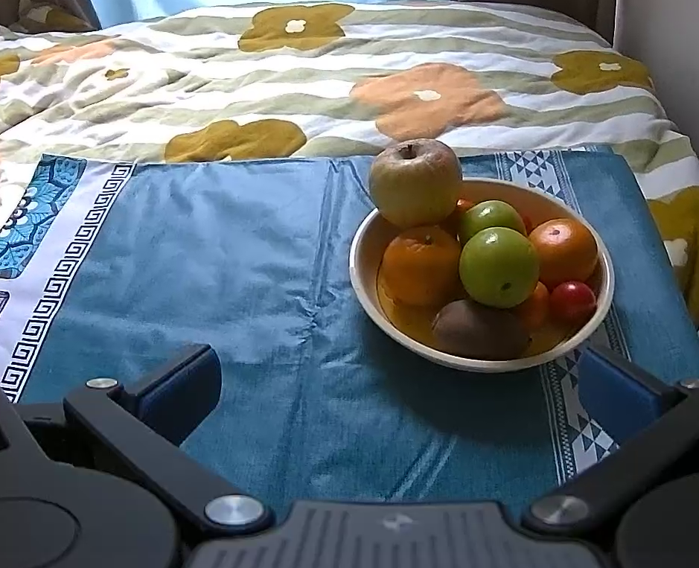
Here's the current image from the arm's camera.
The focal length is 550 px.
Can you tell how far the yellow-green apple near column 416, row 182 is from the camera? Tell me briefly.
The yellow-green apple near column 416, row 182 sits 403 millimetres from the camera.
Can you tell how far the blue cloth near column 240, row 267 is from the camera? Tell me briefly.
The blue cloth near column 240, row 267 sits 472 millimetres from the camera.
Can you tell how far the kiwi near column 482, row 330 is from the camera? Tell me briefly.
The kiwi near column 482, row 330 sits 360 millimetres from the camera.
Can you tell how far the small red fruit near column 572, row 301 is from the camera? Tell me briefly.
The small red fruit near column 572, row 301 sits 376 millimetres from the camera.
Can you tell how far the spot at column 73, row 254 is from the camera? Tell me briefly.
The spot at column 73, row 254 sits 492 millimetres from the camera.
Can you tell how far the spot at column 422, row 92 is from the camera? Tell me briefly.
The spot at column 422, row 92 sits 1028 millimetres from the camera.
